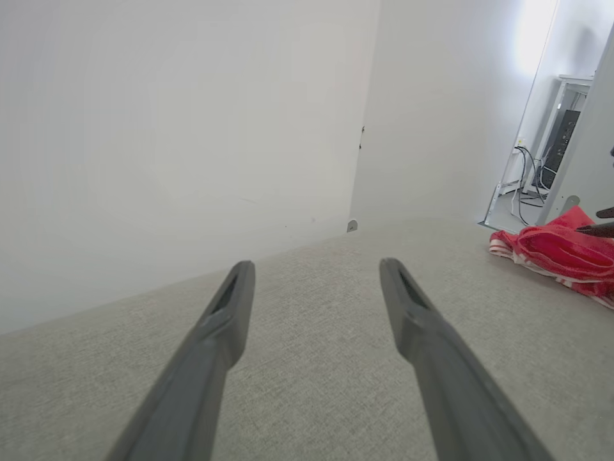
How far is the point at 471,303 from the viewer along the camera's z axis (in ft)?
0.94

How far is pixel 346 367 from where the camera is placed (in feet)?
0.69

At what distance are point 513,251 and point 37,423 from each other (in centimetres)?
46.2

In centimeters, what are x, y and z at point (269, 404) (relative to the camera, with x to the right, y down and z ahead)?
(-2.1, 9.9, 18.3)

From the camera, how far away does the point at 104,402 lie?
18.1cm

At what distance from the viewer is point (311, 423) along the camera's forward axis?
17.4 cm

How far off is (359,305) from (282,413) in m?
0.12

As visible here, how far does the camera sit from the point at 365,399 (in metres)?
0.19

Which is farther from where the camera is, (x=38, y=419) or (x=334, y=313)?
(x=334, y=313)

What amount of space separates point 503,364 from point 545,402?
0.03 m

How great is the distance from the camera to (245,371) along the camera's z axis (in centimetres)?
20.3

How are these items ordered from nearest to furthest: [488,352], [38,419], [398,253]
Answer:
[38,419], [488,352], [398,253]

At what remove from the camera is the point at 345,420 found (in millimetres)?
177

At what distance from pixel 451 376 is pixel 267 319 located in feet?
0.64

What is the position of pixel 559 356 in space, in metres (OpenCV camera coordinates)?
(0.197, 0.098, 0.235)

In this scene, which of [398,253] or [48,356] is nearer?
[48,356]

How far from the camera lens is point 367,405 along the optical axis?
186 mm
